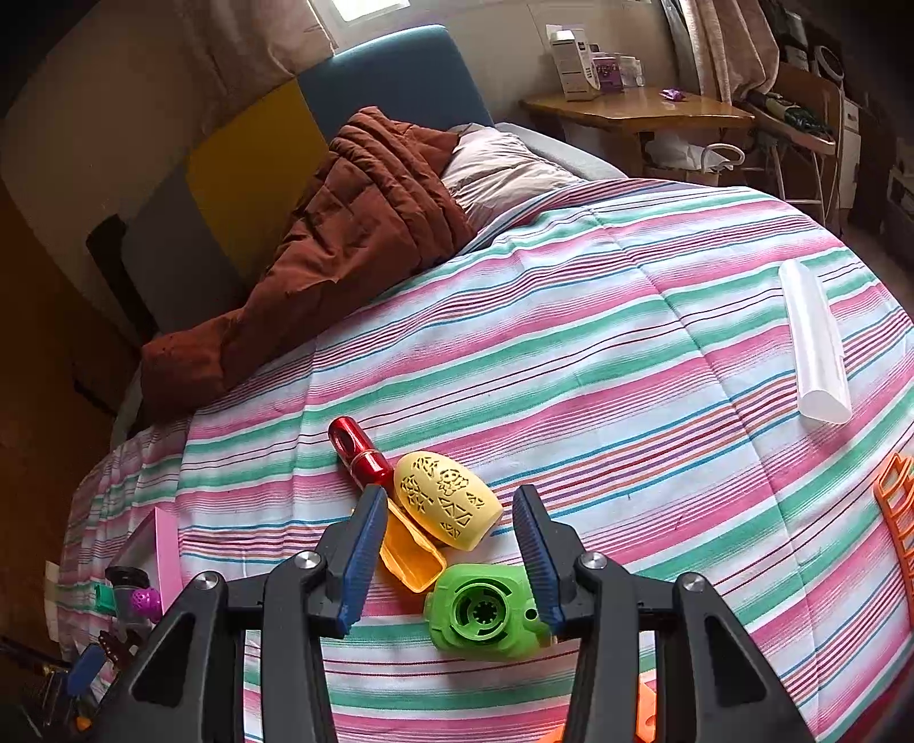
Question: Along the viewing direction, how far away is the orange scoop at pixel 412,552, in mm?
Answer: 186 mm

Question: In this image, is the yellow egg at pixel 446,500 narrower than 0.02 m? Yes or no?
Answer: no

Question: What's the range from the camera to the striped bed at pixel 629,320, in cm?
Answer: 24 cm

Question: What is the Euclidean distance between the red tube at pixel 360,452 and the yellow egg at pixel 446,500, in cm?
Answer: 7 cm

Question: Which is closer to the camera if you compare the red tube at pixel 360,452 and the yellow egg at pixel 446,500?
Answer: the yellow egg

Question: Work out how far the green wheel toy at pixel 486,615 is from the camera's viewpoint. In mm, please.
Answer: 144 mm

